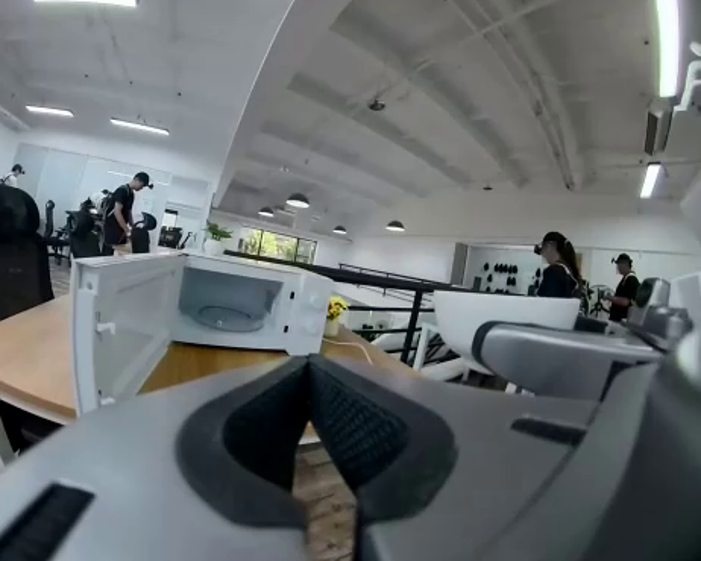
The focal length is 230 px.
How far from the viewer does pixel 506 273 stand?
6.802 m

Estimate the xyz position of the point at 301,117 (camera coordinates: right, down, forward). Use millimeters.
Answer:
(-791, -2916, 3387)

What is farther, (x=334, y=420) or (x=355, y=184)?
(x=355, y=184)

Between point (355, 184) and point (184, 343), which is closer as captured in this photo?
point (184, 343)

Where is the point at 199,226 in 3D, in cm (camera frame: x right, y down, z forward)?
(-348.4, -119.6, 445.7)

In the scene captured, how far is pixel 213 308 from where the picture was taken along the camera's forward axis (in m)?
0.710

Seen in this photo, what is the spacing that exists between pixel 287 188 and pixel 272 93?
491.4 centimetres

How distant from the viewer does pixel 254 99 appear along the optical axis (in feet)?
4.140

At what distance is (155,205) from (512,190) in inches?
337.97

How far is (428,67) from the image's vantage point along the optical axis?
2156 mm

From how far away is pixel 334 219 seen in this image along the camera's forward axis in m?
6.608

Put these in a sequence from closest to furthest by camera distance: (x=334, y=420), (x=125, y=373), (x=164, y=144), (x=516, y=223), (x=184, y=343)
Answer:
1. (x=334, y=420)
2. (x=125, y=373)
3. (x=184, y=343)
4. (x=164, y=144)
5. (x=516, y=223)

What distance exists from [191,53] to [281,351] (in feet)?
12.473

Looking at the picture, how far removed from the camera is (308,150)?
4.383 metres

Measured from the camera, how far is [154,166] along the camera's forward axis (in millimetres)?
3220

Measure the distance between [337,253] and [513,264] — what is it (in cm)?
546.7

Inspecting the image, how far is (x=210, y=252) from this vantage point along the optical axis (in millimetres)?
552

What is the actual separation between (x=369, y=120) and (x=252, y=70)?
2.123 metres

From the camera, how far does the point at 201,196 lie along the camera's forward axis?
4.236 metres

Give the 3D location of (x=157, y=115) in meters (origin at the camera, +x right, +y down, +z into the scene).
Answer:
(-3.762, -3.243, 2.789)

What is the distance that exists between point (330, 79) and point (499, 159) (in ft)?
12.004

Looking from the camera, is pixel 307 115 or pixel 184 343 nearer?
pixel 184 343

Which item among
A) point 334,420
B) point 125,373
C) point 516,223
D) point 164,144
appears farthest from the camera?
point 516,223
